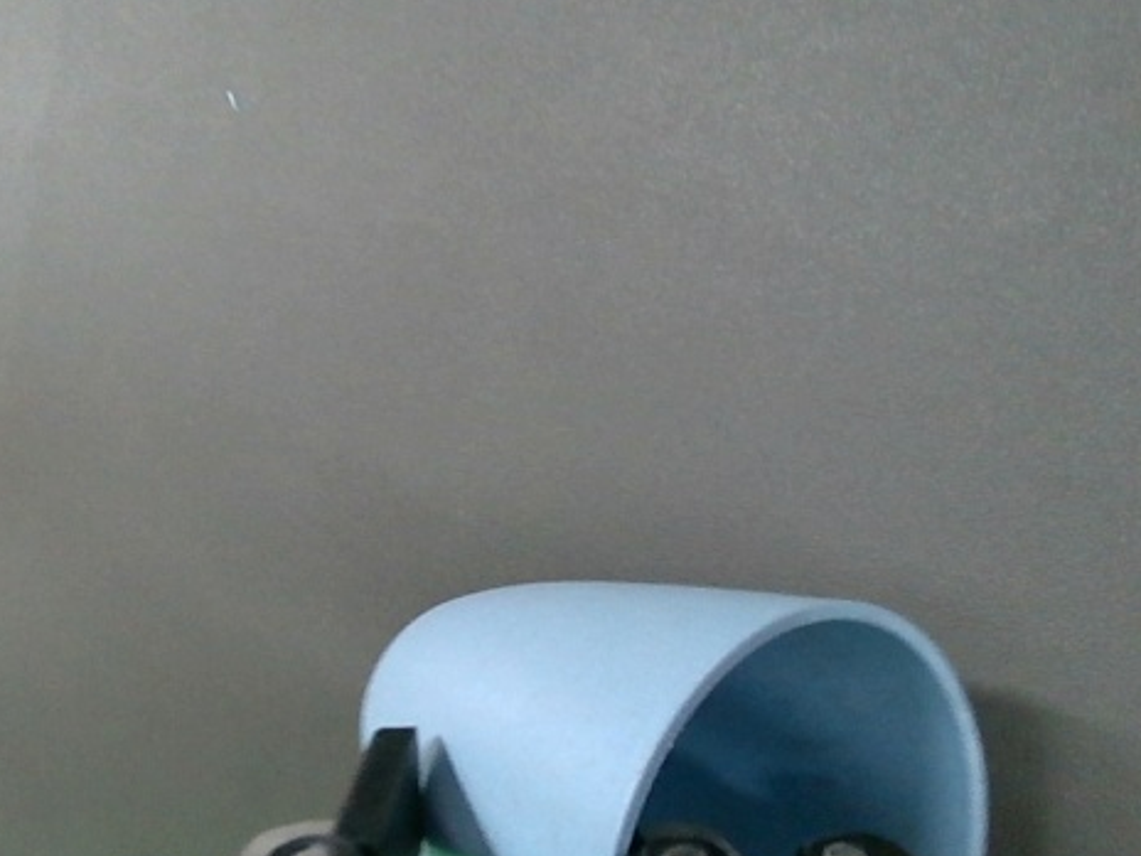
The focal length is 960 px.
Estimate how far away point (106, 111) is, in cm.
37.8
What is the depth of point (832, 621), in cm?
15.4
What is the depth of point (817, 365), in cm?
19.9
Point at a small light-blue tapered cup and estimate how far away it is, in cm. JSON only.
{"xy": [581, 712], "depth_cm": 13.2}
